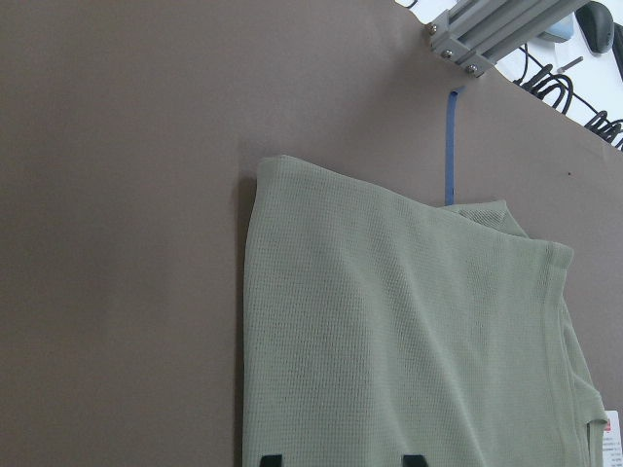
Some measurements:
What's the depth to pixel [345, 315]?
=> about 303mm
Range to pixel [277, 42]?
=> about 333mm
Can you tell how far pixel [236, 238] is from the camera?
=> about 278mm
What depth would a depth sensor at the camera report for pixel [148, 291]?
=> about 243mm
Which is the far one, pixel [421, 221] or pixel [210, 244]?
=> pixel [421, 221]
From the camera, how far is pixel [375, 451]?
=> about 287mm
